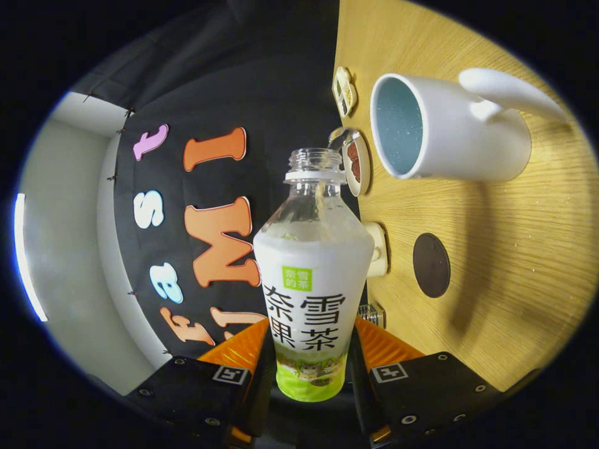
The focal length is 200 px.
In this photo, of the surface at (310, 274) and the surface at (209, 156), the more distant one is the surface at (209, 156).
The depth of the surface at (314, 167) is 89 mm.
The bottle seen at (312, 287) is at a depth of 79 mm.
The camera's distance to the surface at (344, 223) comes out to 85 mm.
The surface at (138, 265) lies at roughly 812 mm from the camera.
